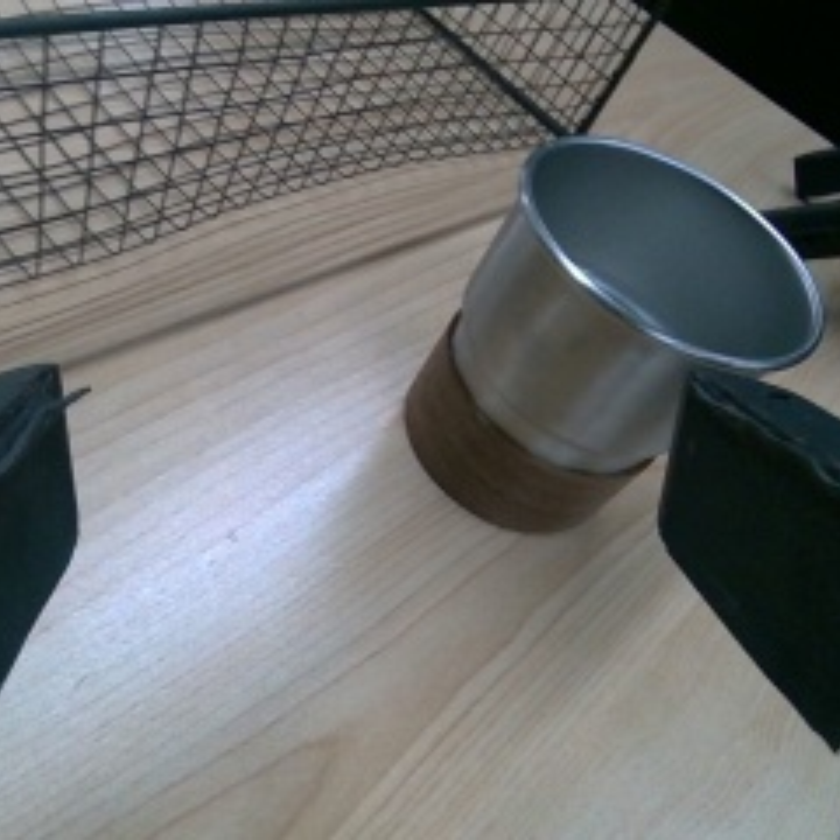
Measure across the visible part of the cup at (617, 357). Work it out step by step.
Actual size: about 10.7 cm
Edge pixels: (529, 529), (708, 180)
Size in the image = sqrt((708 - 529)^2 + (529 - 180)^2) = 392 px
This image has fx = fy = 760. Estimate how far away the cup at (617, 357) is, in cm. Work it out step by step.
Distance = focal length * actual size / size in the image = 760 * 10.7 / 392 = 20.7 cm
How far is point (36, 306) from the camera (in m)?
0.22
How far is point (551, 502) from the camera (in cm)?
20.6
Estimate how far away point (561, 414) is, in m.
0.18
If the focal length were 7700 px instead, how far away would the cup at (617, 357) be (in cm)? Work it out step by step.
Distance = focal length * actual size / size in the image = 7700 * 10.7 / 392 = 210.2 cm
